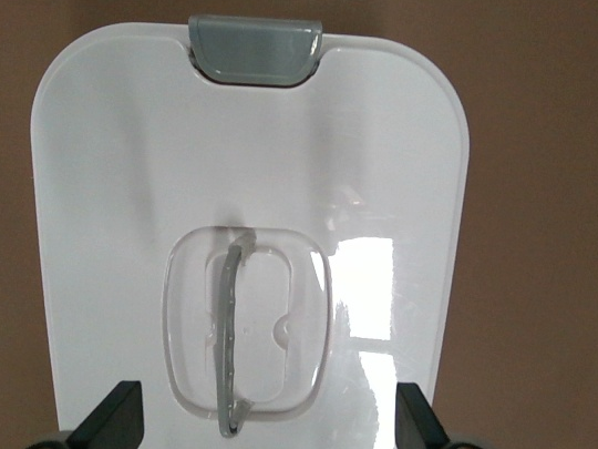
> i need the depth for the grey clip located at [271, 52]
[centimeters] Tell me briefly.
About 20.8 cm.
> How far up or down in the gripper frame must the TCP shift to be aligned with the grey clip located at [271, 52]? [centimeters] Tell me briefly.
Go 15.0 cm up.
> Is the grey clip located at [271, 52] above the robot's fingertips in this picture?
Yes.
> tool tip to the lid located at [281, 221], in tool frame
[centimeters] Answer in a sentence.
The move is 0.2 cm right, 6.8 cm up and 7.9 cm forward.
